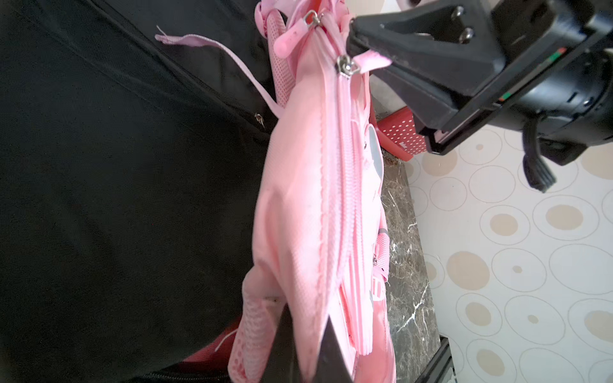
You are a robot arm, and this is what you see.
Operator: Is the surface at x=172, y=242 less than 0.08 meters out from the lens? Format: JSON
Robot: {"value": false}
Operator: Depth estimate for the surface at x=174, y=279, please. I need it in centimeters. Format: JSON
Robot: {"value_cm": 13.9}
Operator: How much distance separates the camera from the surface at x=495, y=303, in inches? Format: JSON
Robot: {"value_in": 23.5}
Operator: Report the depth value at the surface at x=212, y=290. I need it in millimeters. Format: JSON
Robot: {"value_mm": 156}
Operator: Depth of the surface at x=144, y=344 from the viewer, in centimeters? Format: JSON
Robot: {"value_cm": 11.8}
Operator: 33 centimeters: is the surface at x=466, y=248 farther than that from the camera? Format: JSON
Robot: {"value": true}
